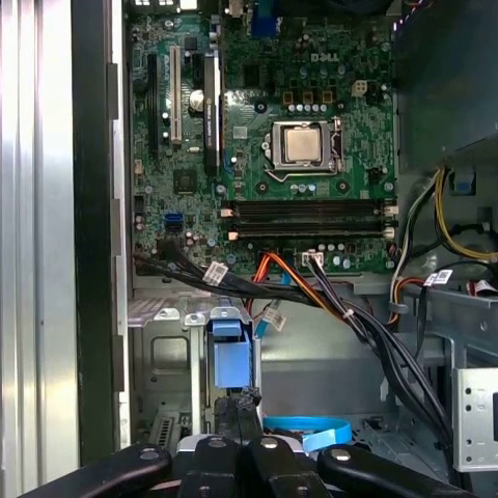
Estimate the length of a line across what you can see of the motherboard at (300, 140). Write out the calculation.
Physical size ≈ 24.5 cm
Edge pixels: (131, 143), (392, 139)
Size in pixels = √((392 - 131)² + (143 - 139)²) = 261 px
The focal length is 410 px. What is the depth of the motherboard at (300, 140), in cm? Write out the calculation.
Depth = focal length · physical size / size in pixels = 410 · 24.5 / 261 = 38.5 cm
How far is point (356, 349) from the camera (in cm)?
40.3
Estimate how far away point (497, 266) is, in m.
0.378
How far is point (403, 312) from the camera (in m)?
0.352
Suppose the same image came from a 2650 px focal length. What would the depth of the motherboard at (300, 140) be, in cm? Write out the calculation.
Depth = focal length · physical size / size in pixels = 2650 · 24.5 / 261 = 248.8 cm
